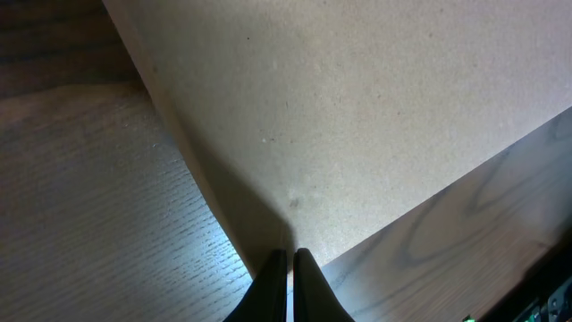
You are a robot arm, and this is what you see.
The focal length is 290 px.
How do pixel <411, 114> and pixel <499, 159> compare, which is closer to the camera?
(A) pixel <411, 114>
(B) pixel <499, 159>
A
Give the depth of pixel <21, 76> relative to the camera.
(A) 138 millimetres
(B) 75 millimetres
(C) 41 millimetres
A
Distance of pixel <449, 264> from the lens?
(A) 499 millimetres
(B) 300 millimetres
B
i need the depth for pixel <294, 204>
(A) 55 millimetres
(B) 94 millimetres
B
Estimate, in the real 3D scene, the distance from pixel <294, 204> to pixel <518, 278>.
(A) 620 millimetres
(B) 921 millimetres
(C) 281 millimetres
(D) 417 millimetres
D
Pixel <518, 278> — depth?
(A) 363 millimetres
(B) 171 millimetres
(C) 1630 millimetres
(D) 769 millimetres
A
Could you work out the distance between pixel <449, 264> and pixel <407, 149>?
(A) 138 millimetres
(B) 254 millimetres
B
